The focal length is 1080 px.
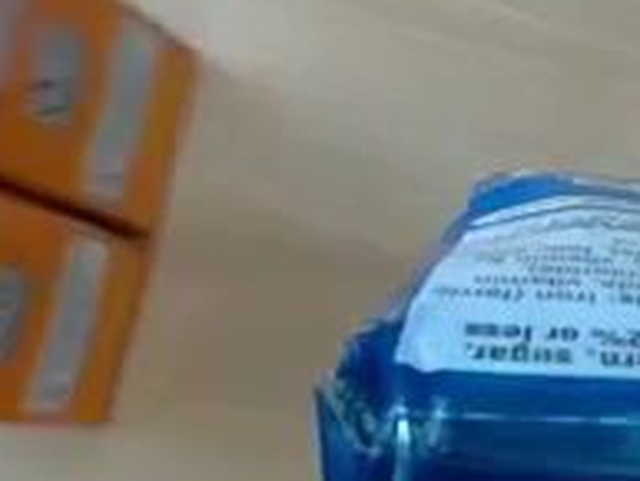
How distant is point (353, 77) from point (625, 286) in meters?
0.190

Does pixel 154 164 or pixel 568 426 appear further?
pixel 154 164

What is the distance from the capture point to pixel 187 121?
261 millimetres

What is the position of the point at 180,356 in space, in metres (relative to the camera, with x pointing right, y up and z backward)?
(-0.030, -0.026, -0.252)

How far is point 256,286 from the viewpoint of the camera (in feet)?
0.821

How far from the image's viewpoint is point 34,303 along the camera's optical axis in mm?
215

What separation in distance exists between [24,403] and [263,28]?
10.1 cm

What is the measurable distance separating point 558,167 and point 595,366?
0.597 ft

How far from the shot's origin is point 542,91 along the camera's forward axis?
0.781 feet

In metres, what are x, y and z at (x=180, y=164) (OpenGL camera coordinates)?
(-0.030, 0.017, -0.262)

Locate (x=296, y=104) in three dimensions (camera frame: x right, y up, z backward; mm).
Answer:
(-4, 31, -257)

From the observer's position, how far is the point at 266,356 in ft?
0.807

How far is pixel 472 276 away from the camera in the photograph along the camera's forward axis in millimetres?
72

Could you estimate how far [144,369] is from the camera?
0.832ft

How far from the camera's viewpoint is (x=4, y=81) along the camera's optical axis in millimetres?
197

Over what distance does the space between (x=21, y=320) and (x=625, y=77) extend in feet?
0.433

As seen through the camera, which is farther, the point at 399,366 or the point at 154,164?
the point at 154,164

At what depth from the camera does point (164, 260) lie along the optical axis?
0.258 metres

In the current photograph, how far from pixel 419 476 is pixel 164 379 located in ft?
0.669
